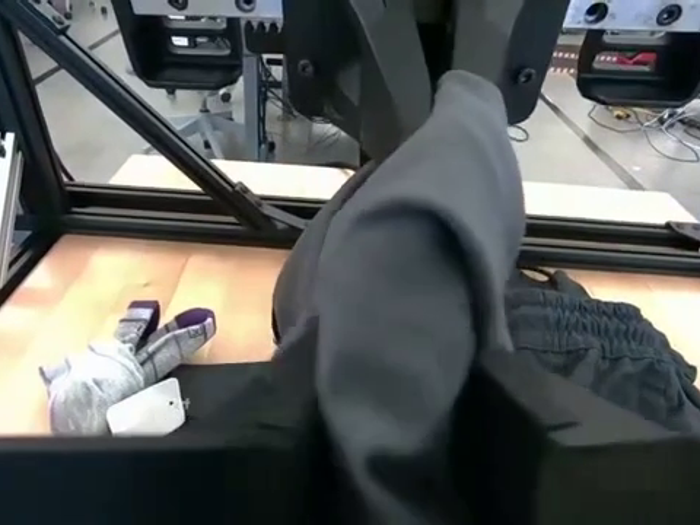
- which nearer the point at (x=149, y=452) vs the point at (x=309, y=59): point at (x=149, y=452)
- 3D dist the point at (x=114, y=320) to the point at (x=309, y=59) (millimetres): 333
- the point at (x=605, y=143) → the point at (x=407, y=442) length (millimetres): 3418
- est. distance the point at (x=368, y=328) to the point at (x=200, y=53) (millimetres): 136
- the point at (x=200, y=53) distance to camera (millimetres): 165
- measured depth of the point at (x=368, y=328) (millimetres): 72
